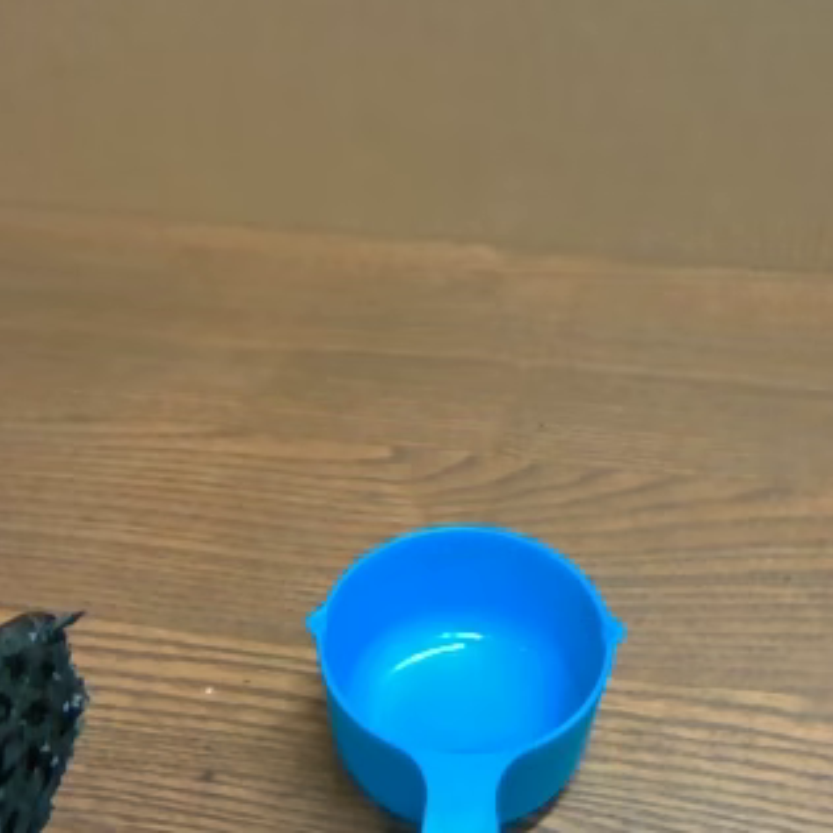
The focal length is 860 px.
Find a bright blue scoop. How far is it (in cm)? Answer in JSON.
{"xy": [462, 626], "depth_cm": 29.8}
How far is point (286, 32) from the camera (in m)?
0.566
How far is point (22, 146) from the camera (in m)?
0.625
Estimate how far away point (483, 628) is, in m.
0.298
